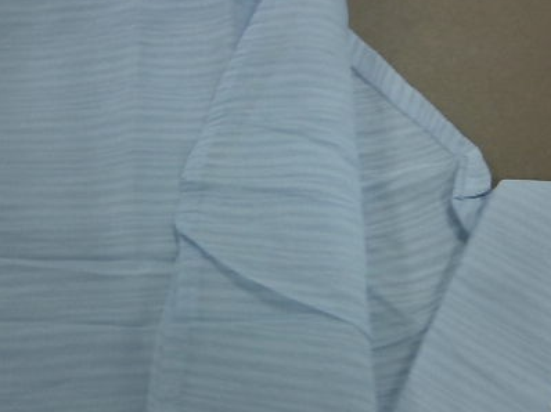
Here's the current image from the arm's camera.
Operator: From the point at (111, 140), how far is the point at (25, 143)?
A: 3.9cm B: 7.5cm
Robot: A
Operator: Straight-line distance, the point at (402, 179) to the point at (532, 347)?
A: 29.9cm B: 4.8cm C: 8.9cm D: 16.3cm
Robot: C
Operator: Distance, the point at (244, 44) to the point at (550, 115)?
A: 15.1cm B: 24.4cm
Robot: A
Operator: What's the depth to the point at (40, 273)?
A: 27.5cm B: 19.3cm C: 9.6cm D: 13.6cm
Robot: A
Operator: The point at (25, 143) nearer to the lens than the point at (532, 347)?
A: Yes B: No
Robot: B
Operator: Depth reading at the point at (550, 115)?
A: 49.0cm B: 82.0cm C: 29.2cm
Robot: C
Operator: I want to know how far the point at (244, 44) is from the camera.
A: 16.5cm B: 31.3cm
Robot: B
Operator: What's the camera depth reading for the point at (402, 179)?
A: 44.3cm B: 68.9cm C: 28.5cm D: 107.0cm
Robot: C
